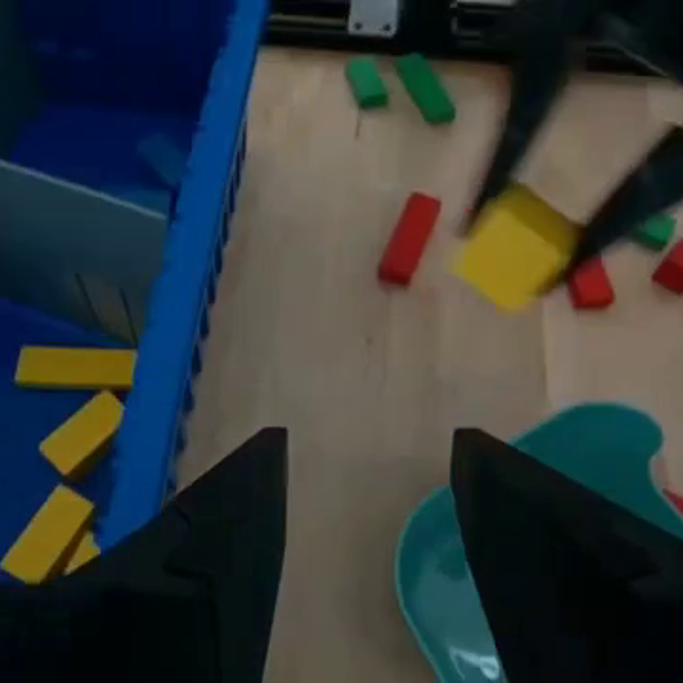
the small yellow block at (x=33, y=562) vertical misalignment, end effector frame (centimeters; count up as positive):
-20.7
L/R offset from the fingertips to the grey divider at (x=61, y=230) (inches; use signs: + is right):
-6.4
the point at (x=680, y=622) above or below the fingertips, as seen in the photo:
below
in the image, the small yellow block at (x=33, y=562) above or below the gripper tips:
below
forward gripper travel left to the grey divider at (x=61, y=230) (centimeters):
27.0
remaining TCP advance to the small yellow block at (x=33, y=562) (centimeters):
22.3
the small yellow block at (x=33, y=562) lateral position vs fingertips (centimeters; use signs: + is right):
-19.3
